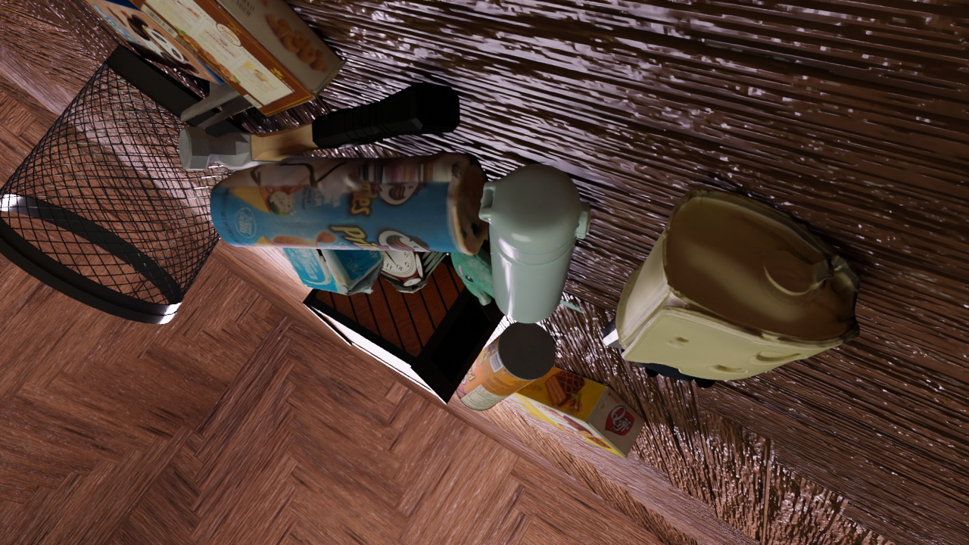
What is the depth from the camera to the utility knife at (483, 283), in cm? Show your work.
Opposite edges: (450, 254), (582, 311)
True size across the line of sight: about 15.3 cm
Apparent size = sqrt((582 - 450)^2 + (311 - 254)^2) = 144 px
Focal length: about 690 px
Distance = focal length * true size / apparent size = 690 * 15.3 / 144 = 73.3 cm
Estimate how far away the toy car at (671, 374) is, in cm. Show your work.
Opposite edges: (639, 366), (715, 381)
True size across the line of sight: about 7.0 cm
Apparent size = sqrt((715 - 639)^2 + (381 - 366)^2) = 77 px
Distance = focal length * true size / apparent size = 690 * 7.0 / 77 = 62.7 cm
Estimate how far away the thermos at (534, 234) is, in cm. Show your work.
Opposite edges: (534, 164), (534, 322)
True size across the line of sight: about 12.8 cm
Apparent size = 322 - 164 = 158 px
Distance = focal length * true size / apparent size = 690 * 12.8 / 158 = 55.9 cm
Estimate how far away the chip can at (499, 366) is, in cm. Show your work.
Opposite edges: (466, 406), (547, 332)
True size across the line of sight: about 15.0 cm
Apparent size = sqrt((547 - 466)^2 + (406 - 332)^2) = 110 px
Distance = focal length * true size / apparent size = 690 * 15.0 / 110 = 94.1 cm
